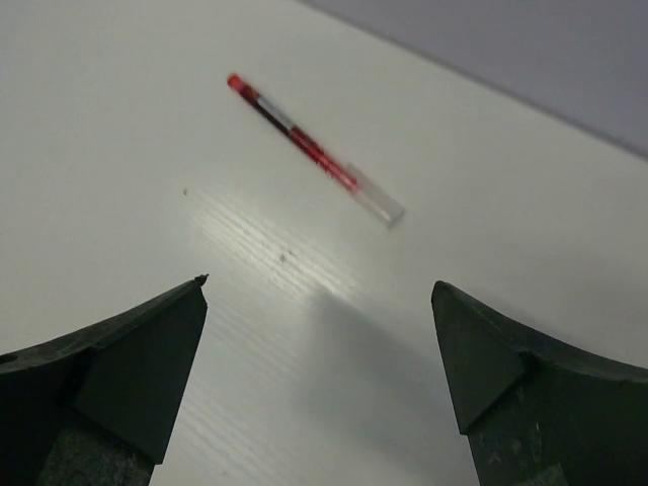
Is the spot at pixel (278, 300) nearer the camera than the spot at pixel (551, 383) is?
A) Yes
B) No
B) No
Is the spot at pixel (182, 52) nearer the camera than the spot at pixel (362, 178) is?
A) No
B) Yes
A) No
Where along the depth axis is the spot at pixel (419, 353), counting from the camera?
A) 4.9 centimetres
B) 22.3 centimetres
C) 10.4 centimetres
B) 22.3 centimetres
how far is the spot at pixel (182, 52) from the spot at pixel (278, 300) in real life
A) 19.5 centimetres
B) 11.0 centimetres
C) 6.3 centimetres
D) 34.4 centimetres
A) 19.5 centimetres
